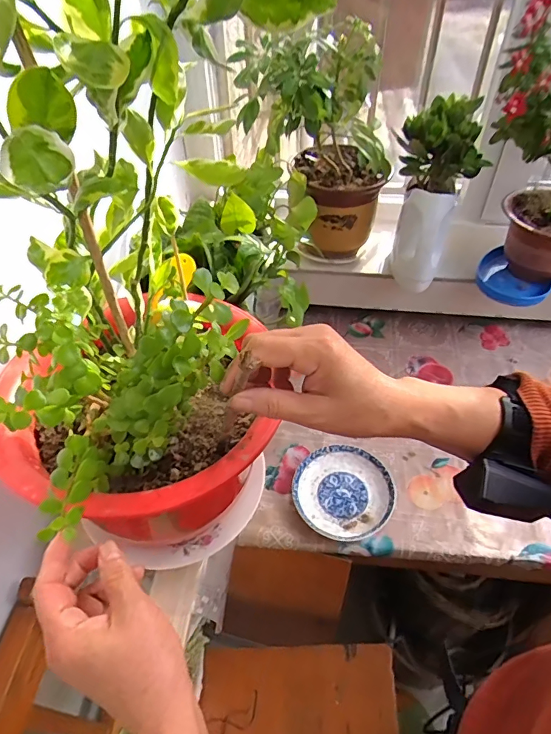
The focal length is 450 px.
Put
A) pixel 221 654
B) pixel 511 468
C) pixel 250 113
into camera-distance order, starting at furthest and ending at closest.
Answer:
pixel 221 654
pixel 250 113
pixel 511 468

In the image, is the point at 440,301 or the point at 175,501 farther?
the point at 440,301

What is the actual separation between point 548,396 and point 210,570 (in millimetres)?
413

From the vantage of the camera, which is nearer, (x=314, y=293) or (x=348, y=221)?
(x=348, y=221)

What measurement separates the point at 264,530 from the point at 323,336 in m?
0.47

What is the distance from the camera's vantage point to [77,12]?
0.26 metres

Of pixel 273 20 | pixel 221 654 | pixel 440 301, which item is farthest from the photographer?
pixel 440 301

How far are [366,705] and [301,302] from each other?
66.9 cm

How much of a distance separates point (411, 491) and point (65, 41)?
2.233 ft

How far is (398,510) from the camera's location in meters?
0.69

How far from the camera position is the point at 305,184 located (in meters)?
0.77

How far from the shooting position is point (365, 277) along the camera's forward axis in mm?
913

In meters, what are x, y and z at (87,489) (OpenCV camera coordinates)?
(-0.135, 0.088, 0.325)

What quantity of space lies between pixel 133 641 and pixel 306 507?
0.44 m

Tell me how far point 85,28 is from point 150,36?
38 mm

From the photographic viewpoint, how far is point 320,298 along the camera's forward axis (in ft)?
3.17

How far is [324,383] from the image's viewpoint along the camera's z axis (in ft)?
0.97

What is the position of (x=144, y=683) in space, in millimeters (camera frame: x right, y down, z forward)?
(-76, 182, 261)

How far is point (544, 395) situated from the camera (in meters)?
0.34

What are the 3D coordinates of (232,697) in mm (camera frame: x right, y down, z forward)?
(-72, 559, 765)

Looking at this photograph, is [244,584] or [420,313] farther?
[420,313]

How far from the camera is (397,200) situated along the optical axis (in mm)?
1028

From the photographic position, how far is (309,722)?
2.424 feet
